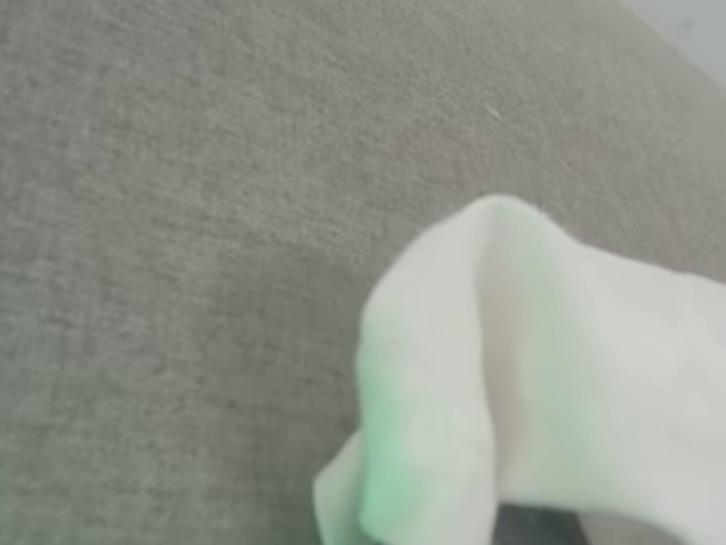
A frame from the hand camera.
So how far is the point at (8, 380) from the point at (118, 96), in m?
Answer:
0.047 m
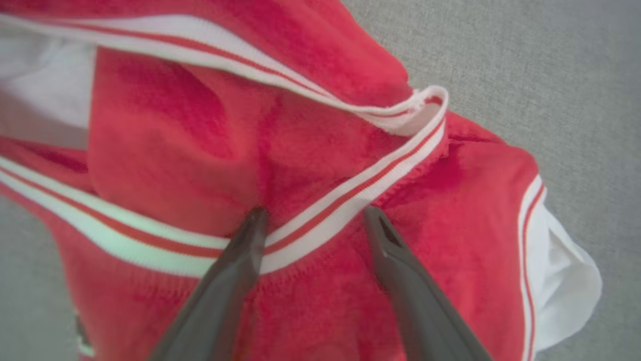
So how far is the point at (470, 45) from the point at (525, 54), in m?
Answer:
0.048 m
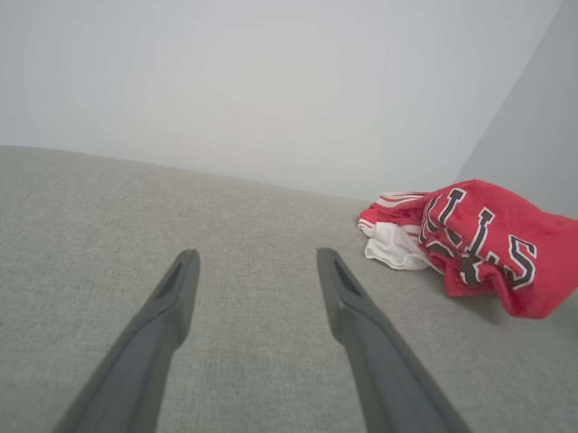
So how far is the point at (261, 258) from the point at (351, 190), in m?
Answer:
0.506 m
